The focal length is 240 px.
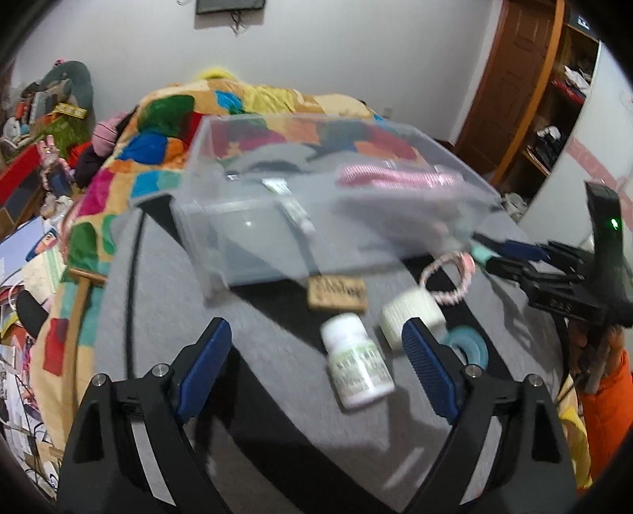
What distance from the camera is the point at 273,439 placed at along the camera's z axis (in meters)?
0.102

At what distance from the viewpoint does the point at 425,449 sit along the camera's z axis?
101 millimetres

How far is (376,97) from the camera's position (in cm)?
157.9

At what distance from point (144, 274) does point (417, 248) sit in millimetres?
228

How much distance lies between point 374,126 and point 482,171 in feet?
7.090

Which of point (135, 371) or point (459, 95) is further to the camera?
point (459, 95)

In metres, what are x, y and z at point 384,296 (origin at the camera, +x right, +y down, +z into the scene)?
(0.051, 0.031, 0.176)

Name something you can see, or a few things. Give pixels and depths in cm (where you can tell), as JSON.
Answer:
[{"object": "white pill bottle", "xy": [356, 372], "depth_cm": 11.0}, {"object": "clear plastic bin", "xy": [222, 245]}, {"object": "wooden door", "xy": [510, 87]}, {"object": "white tube", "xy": [293, 206], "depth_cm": 12.5}, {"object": "cork block", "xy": [336, 293], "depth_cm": 16.1}, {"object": "cream tape roll", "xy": [412, 302], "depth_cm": 13.2}]

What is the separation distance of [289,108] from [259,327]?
746mm

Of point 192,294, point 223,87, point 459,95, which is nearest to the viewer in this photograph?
point 192,294

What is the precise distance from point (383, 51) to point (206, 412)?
2015 millimetres

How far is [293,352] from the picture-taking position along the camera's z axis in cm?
14.0

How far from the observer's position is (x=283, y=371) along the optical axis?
0.131 meters

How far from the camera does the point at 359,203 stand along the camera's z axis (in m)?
0.136

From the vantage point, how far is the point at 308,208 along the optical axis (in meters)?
0.129

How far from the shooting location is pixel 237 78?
119.8 centimetres

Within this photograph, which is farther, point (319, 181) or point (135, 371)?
point (319, 181)

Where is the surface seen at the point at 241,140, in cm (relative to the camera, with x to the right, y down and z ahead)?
(-7.9, -12.1, 22.5)
